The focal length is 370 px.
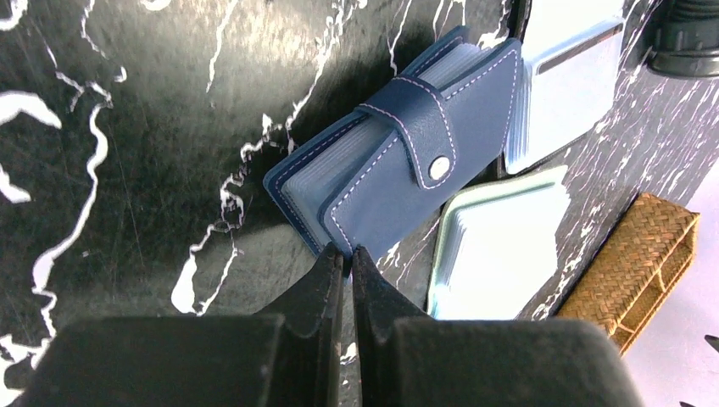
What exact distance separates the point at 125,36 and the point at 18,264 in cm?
7.2

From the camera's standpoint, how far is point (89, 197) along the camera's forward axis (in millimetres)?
108

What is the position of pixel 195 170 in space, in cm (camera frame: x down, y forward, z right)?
(-1.2, 12.2, -5.3)

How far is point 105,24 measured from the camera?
92 millimetres

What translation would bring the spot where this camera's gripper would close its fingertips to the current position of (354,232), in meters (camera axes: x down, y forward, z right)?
(-0.009, -0.019, 0.003)

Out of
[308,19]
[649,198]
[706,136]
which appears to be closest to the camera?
[308,19]

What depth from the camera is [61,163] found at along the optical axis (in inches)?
3.93

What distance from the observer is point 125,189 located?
0.369 ft

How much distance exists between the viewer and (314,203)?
124 millimetres

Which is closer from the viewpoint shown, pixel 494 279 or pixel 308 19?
pixel 308 19

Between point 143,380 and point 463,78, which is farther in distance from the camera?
point 463,78

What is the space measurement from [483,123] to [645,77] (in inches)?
10.70

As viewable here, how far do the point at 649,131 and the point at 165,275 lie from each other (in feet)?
1.552

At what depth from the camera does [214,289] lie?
0.149 meters

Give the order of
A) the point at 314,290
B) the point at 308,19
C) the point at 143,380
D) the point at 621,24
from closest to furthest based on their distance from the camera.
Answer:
the point at 143,380 < the point at 314,290 < the point at 308,19 < the point at 621,24

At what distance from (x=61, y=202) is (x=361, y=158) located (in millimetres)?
90

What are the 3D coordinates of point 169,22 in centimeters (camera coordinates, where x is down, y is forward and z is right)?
(-5.1, 9.9, -5.0)

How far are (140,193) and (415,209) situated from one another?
99mm

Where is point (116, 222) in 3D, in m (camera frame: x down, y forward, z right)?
(0.005, 0.115, -0.075)

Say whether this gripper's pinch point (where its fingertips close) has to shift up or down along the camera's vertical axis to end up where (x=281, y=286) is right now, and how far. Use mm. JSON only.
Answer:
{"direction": "down", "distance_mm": 19}

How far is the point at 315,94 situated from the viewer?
0.446ft

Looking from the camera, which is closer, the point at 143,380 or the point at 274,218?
the point at 143,380

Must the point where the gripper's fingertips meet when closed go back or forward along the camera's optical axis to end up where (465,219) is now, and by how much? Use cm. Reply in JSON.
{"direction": "forward", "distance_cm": 6.7}

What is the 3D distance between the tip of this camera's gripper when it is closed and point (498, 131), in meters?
0.084

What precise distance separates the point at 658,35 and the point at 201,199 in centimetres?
34.9

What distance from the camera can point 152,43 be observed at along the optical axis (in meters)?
0.099

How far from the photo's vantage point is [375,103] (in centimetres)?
12.8
